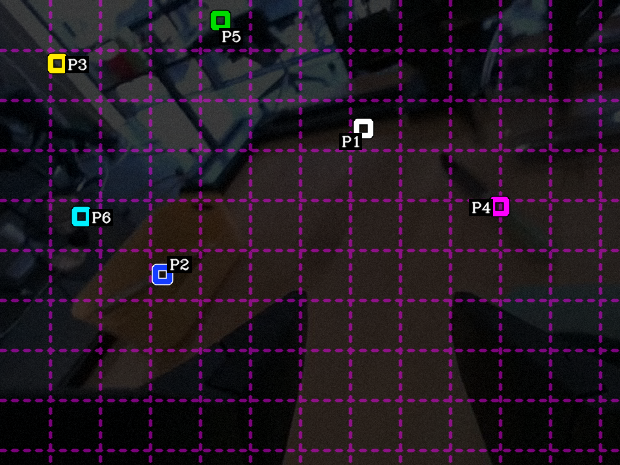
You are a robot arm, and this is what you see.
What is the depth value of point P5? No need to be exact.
2.2 m.
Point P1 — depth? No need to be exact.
0.7 m.
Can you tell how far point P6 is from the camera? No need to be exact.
2.4 m.
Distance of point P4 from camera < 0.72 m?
Yep.
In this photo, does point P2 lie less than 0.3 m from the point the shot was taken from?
Nope.
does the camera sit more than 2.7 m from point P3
Yep.
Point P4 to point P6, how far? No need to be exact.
2.5 m.
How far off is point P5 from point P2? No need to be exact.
2.1 m.
